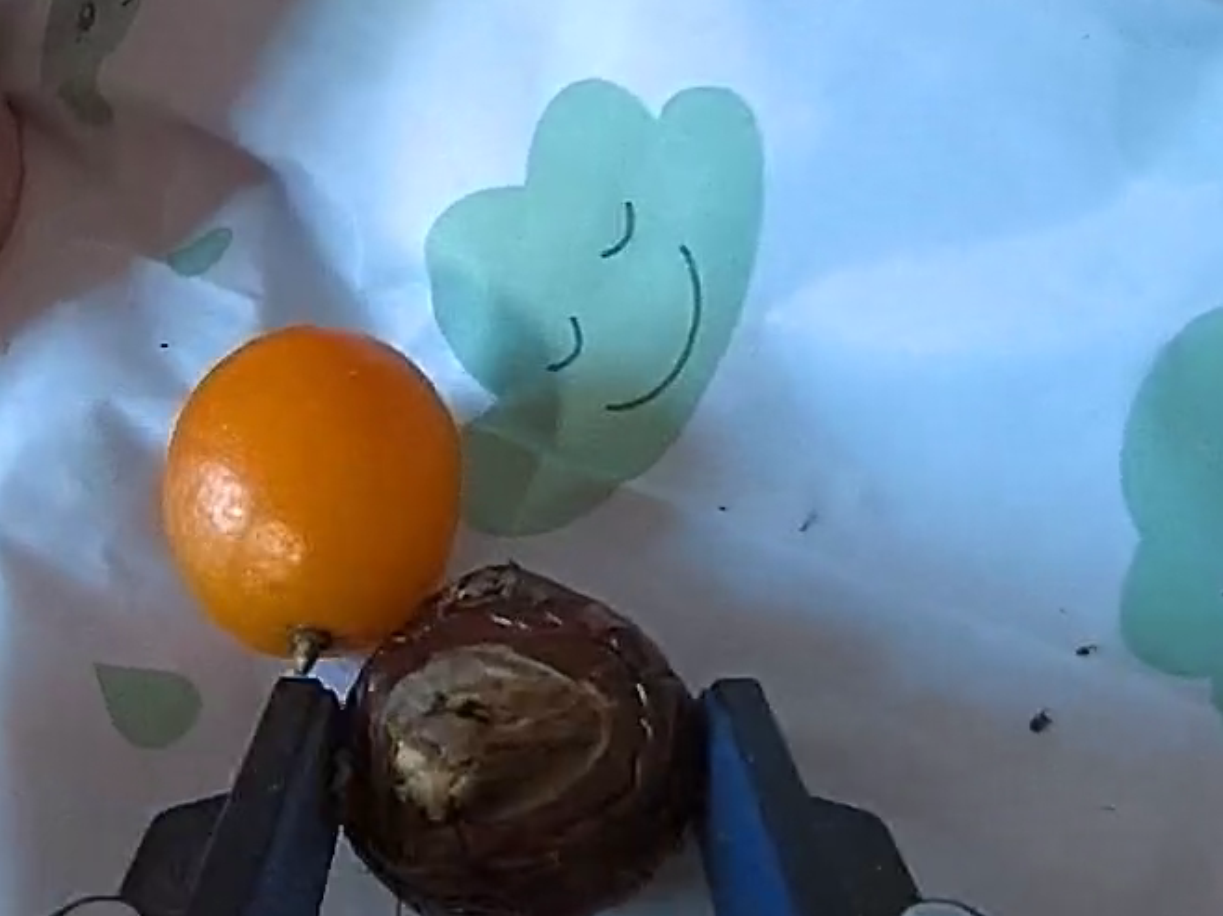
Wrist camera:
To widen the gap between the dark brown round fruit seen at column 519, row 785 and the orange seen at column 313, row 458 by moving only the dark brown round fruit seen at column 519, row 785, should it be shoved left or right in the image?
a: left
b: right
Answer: b: right
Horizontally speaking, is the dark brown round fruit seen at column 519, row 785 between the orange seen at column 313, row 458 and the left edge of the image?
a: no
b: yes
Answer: a: no
